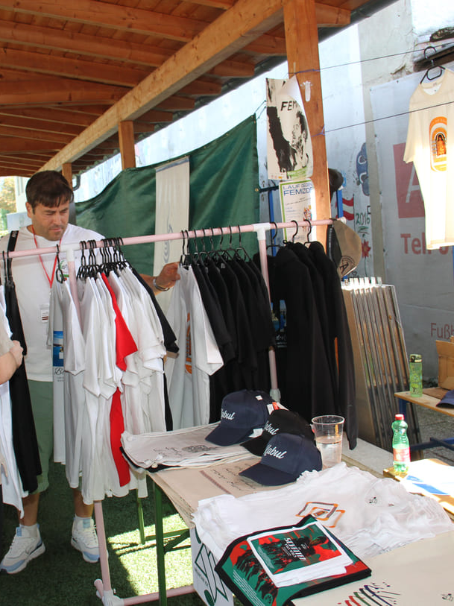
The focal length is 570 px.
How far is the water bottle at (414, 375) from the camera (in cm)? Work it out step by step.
Endpoints: (415, 353), (416, 397)
Real span ≈ 26.8 cm
Span in the image = √((416 − 415)² + (397 − 353)²) = 44 px
Depth = focal length × real span / span in the image = 570 × 26.8 / 44 = 347.2 cm
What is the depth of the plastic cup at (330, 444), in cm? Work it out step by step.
Endpoints: (328, 415), (328, 468)
Real span ≈ 17.3 cm
Span in the image = 468 − 415 = 53 px
Depth = focal length × real span / span in the image = 570 × 17.3 / 53 = 186.1 cm
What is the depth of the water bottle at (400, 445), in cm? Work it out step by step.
Endpoints: (399, 413), (402, 477)
Real span ≈ 21.0 cm
Span in the image = √((402 − 399)² + (477 − 413)²) = 64 px
Depth = focal length × real span / span in the image = 570 × 21.0 / 64 = 187.0 cm
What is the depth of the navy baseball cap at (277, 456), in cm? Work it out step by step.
Endpoints: (241, 475), (314, 444)
Real span ≈ 24.4 cm
Span in the image = √((314 − 241)² + (475 − 444)²) = 79 px
Depth = focal length × real span / span in the image = 570 × 24.4 / 79 = 176.1 cm
